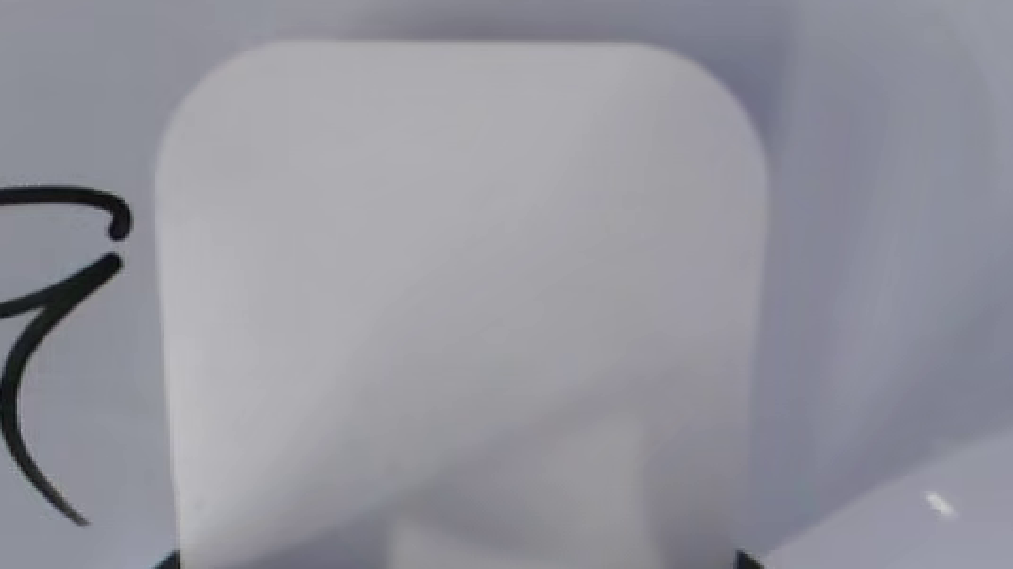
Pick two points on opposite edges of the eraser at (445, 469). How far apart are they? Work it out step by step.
Real span ≈ 5.8 cm
Edges: (172, 469), (743, 469)
Span in the image = 743 - 172 = 571 px
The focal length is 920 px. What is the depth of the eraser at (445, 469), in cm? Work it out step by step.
Depth = focal length × real span / span in the image = 920 × 5.8 / 571 = 9.3 cm
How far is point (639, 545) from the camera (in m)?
0.097
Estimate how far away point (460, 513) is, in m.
0.095
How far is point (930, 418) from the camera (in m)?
0.125
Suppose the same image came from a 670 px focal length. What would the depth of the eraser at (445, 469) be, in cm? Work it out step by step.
Depth = focal length × real span / span in the image = 670 × 5.8 / 571 = 6.8 cm
